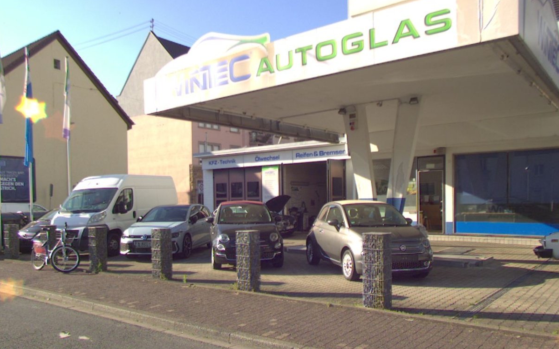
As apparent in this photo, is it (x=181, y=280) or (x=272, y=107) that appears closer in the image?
(x=181, y=280)

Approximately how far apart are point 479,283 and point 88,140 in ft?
99.5

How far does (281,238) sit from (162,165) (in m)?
34.8

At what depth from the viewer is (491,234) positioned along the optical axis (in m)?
16.0

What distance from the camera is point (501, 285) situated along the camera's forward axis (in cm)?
816

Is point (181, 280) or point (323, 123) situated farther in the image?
point (323, 123)

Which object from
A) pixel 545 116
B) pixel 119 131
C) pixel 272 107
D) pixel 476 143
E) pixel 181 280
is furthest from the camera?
pixel 119 131

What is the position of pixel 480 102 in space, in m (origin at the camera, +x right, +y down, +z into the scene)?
(5.35, -1.85, 12.93)

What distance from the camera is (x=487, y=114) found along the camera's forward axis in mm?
14760

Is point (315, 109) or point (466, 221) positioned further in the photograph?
point (466, 221)

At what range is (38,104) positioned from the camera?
30073mm

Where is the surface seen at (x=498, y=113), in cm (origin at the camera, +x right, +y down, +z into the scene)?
(662, -177, 1467)

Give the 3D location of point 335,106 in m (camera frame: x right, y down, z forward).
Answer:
(1.50, -1.77, 12.90)

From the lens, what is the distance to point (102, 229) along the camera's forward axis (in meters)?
10.5

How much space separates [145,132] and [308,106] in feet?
115

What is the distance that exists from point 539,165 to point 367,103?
676 cm

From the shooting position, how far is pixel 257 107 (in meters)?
12.6

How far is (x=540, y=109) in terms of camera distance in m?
14.2

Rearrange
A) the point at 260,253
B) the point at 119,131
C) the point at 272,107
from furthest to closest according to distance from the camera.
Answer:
the point at 119,131, the point at 272,107, the point at 260,253

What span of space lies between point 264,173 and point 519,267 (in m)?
13.9

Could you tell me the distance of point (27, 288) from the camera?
873 centimetres

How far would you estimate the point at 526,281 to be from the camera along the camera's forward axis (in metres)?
8.46

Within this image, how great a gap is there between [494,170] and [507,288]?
9.25 meters
